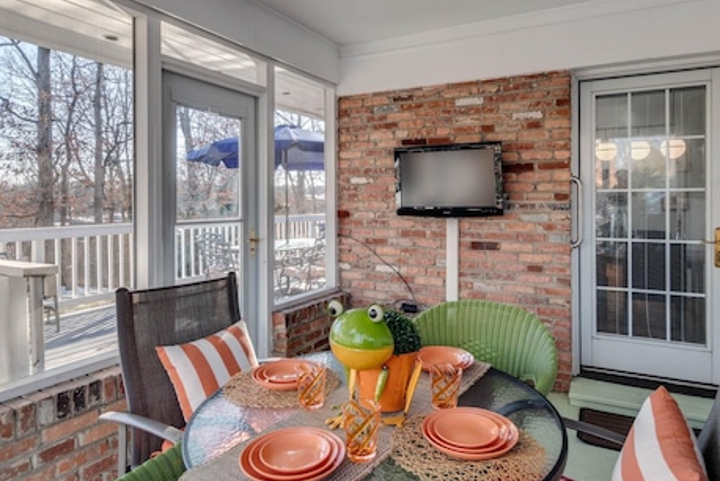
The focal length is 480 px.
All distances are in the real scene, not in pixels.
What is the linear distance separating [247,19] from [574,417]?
3.18 metres

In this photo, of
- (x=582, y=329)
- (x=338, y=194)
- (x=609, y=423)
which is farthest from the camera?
(x=338, y=194)

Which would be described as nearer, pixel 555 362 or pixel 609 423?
pixel 555 362

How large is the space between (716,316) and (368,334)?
2849 mm

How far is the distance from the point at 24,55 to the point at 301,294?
2.36 meters

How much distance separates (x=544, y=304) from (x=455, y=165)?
45.2 inches

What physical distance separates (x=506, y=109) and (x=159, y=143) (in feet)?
7.52

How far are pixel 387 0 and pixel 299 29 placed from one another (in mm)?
770

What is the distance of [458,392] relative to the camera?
1.52 m

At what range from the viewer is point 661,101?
3097 millimetres

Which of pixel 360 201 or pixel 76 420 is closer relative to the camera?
pixel 76 420

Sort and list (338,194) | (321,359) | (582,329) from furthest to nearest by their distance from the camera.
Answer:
1. (338,194)
2. (582,329)
3. (321,359)

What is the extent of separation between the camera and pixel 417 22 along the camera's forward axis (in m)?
3.37

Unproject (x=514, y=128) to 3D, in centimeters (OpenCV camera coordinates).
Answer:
(110, -80, 335)

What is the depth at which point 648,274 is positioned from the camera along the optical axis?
323 cm

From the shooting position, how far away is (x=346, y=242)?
13.4 feet

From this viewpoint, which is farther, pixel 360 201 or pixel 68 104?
pixel 360 201

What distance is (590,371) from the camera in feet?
11.2

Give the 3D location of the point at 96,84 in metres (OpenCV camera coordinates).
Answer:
(-1.39, -0.83, 2.56)

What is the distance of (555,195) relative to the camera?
10.7 feet

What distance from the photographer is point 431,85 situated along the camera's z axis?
361 cm

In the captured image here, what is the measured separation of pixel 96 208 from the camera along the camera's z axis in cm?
263

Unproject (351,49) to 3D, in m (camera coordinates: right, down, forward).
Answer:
(-0.07, -1.57, 3.89)
